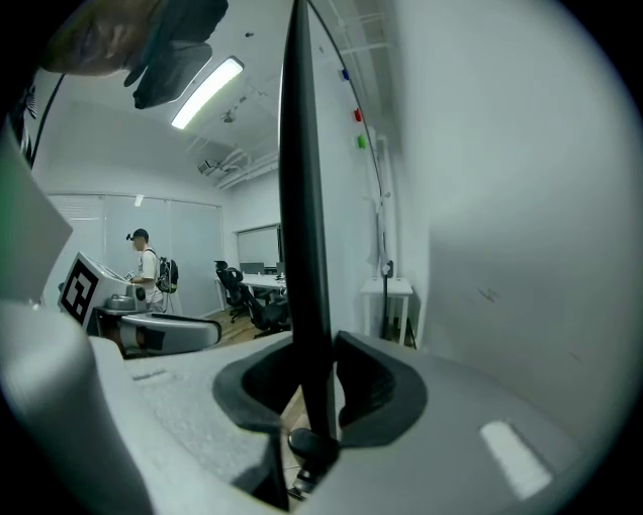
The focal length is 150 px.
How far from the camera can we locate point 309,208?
82 mm

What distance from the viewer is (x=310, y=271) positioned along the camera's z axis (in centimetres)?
8.3

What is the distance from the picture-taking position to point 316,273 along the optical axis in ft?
0.275

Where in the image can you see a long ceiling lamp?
(206, 92)

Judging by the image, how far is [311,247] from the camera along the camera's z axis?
0.271 ft

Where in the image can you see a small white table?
(389, 290)
